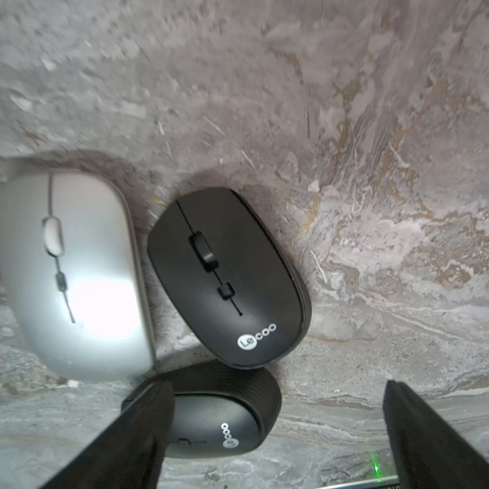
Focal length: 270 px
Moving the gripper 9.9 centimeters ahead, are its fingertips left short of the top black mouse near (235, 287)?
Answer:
No.
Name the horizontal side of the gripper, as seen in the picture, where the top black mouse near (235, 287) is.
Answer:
Left.
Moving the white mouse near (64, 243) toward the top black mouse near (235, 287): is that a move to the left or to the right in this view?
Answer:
Right.
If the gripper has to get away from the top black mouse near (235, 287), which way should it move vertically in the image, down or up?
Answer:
Down.
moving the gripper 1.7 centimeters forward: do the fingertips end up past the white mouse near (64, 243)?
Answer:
No.
